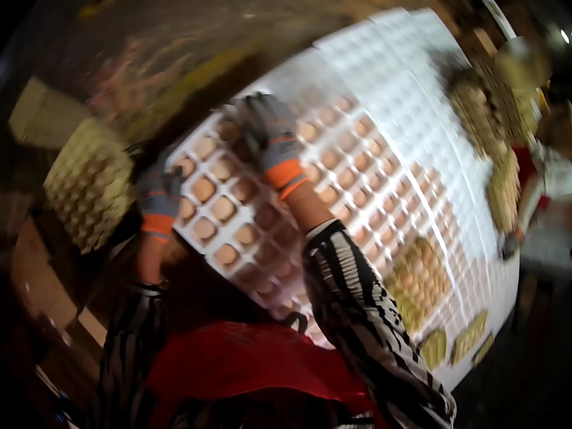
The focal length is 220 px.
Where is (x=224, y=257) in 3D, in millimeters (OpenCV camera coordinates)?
(-135, 94, 460)

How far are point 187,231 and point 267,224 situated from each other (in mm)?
165

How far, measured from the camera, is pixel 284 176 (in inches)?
12.94

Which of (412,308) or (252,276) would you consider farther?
(412,308)

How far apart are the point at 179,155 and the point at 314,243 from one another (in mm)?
290

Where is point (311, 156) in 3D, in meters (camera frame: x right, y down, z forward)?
(0.051, -0.119, 0.434)

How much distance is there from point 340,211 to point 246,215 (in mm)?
205

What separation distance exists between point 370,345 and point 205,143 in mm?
445

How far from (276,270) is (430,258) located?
0.417 meters

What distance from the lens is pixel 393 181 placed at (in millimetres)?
493

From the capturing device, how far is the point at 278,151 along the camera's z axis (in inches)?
12.08

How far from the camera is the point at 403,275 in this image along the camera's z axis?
0.490 metres

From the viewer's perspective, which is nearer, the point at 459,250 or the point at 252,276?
the point at 252,276

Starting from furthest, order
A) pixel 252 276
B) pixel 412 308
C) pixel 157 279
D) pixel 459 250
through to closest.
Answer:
pixel 459 250
pixel 412 308
pixel 252 276
pixel 157 279

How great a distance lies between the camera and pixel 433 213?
1.812ft

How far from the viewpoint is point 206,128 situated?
1.250ft

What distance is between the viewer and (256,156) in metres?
0.320

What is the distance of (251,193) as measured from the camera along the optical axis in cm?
43.5

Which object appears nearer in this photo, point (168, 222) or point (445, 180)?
point (168, 222)

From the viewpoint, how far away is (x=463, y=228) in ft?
1.965

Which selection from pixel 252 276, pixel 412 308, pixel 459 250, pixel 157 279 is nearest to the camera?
pixel 157 279

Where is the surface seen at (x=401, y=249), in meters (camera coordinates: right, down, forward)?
(0.311, 0.096, 0.530)

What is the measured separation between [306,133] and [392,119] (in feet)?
0.789
